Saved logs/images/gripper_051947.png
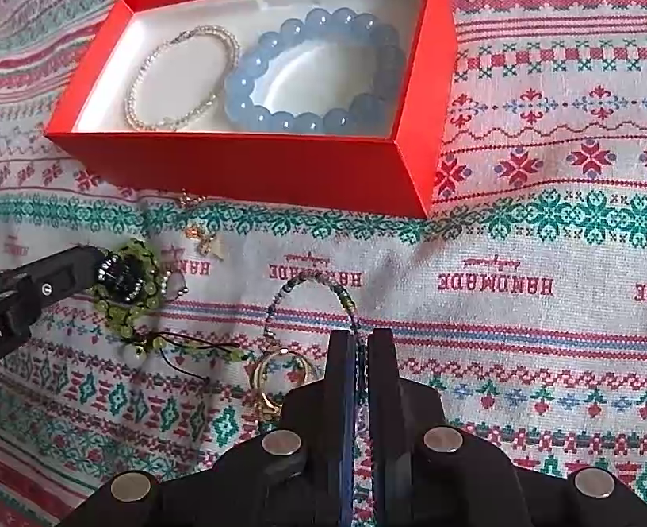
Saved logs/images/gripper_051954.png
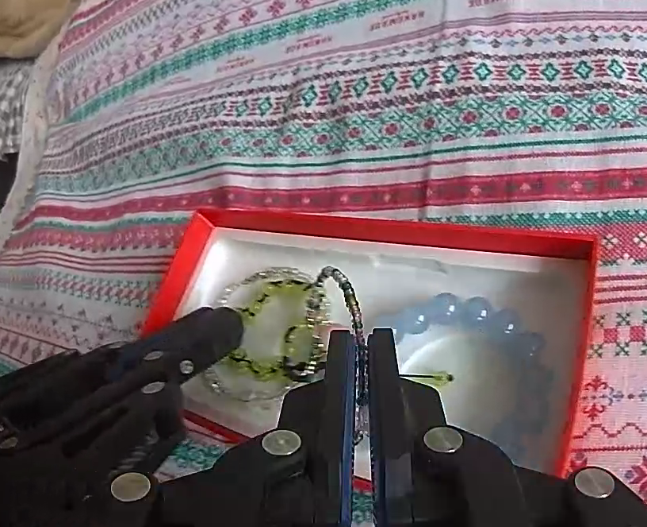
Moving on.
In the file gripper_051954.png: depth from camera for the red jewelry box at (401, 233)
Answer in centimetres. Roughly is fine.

18

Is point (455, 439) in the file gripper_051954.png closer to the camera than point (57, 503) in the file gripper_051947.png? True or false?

True.

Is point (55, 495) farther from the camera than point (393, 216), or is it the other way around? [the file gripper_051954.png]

point (393, 216)

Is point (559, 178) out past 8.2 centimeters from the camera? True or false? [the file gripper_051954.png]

True.

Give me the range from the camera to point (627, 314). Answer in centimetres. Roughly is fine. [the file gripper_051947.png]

14

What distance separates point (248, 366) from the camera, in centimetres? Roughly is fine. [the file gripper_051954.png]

20

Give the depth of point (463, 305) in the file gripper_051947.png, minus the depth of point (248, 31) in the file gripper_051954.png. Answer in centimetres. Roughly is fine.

-21

